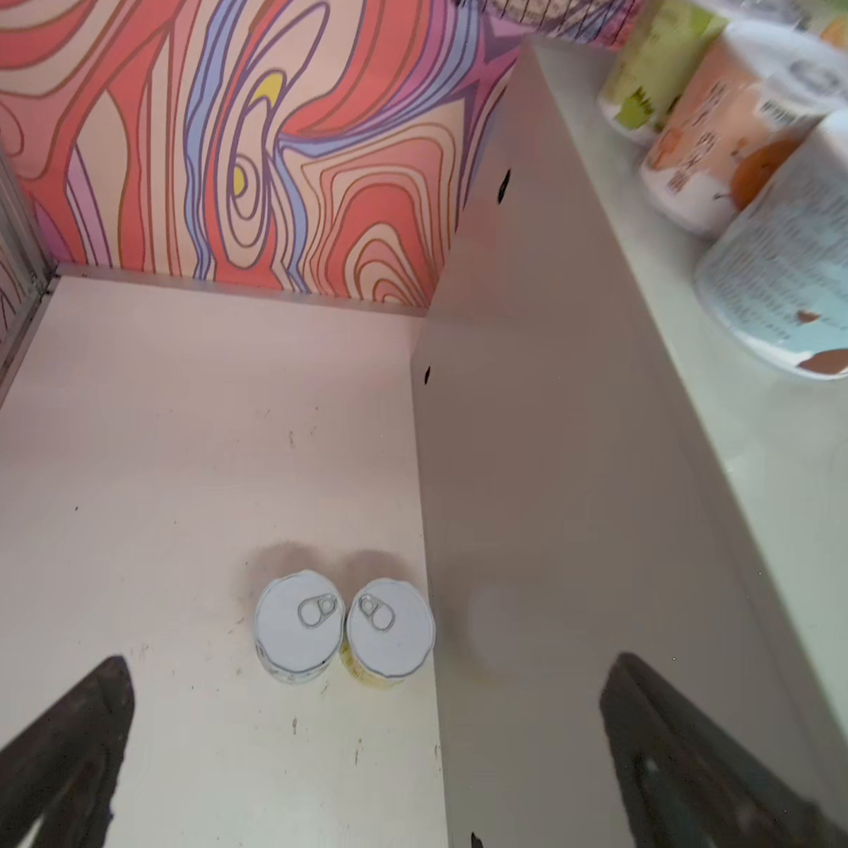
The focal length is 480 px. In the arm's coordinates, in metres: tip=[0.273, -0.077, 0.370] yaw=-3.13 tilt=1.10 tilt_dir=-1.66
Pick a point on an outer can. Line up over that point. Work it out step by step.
Outer can: at (391, 625)
Spot straight below the gripper: (279, 763)
Error right in the image ≈ 0.081 m
Error up in the image ≈ 0.086 m
Image right, in the arm's axes = (cos(yaw), sin(yaw)) = (cos(-3.13), sin(-3.13)) = (-1.000, -0.012)
Image up, in the arm's axes = (-sin(yaw), cos(yaw)) = (0.012, -1.000)
Move = error right · image right + error up · image up = 0.081 · (-1.000, -0.012) + 0.086 · (0.012, -1.000) = (-0.080, -0.087) m
New position = tip + move = (0.273, -0.077) + (-0.080, -0.087) = (0.193, -0.164) m
Length of the move = √((-0.080)² + (-0.087)²) = 0.118 m
Lined up before moving (within 0.02 m)? 0.118 ≥ 0.02, so no
